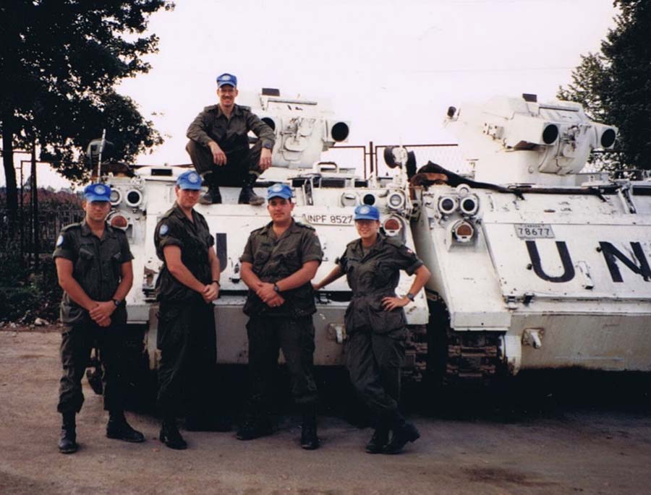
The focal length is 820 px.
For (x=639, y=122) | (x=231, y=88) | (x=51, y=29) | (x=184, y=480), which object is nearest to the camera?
(x=184, y=480)

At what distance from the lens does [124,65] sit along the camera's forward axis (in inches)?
605

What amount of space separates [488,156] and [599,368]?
359 centimetres

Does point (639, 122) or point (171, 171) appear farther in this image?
point (639, 122)

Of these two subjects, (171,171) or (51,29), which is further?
(51,29)

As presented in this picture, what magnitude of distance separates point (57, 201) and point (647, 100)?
13.7 meters

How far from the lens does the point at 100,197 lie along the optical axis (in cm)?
592

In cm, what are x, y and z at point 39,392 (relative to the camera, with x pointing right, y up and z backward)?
(-279, -142, -797)

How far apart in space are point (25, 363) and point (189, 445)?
4.36m

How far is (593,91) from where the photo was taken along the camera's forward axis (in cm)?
2286

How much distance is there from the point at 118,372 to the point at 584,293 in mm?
3870

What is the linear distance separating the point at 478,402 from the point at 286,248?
298 cm

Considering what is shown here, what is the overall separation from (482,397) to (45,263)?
30.5 ft

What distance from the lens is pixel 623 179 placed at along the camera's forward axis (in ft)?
27.6

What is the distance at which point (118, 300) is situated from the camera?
5.94 meters

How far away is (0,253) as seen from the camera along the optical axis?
1496 cm

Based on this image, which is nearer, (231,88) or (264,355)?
(264,355)

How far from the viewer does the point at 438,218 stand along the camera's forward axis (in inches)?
289

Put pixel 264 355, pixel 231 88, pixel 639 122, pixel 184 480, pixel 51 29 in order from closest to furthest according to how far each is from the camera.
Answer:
pixel 184 480 → pixel 264 355 → pixel 231 88 → pixel 51 29 → pixel 639 122

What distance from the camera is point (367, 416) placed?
697 centimetres

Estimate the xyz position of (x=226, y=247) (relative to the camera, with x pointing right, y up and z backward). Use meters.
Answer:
(-0.83, 0.00, -6.85)

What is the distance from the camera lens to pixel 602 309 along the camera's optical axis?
6863 millimetres

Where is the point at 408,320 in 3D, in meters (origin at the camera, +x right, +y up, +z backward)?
(0.67, -0.59, -6.59)
